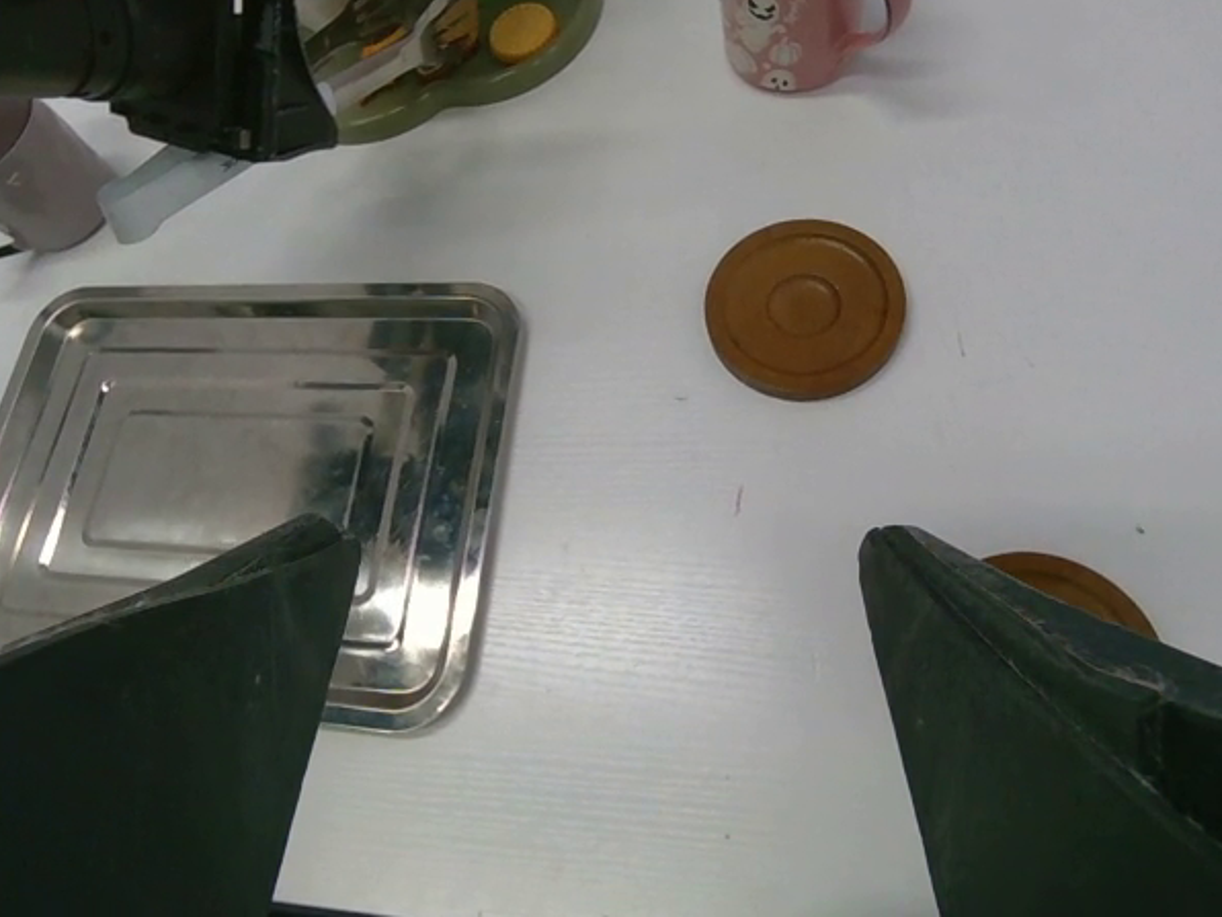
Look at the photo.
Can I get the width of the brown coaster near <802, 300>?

approx. 107 millimeters

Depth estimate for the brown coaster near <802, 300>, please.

approx. 491 millimeters

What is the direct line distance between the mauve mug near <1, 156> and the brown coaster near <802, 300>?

approx. 538 millimeters

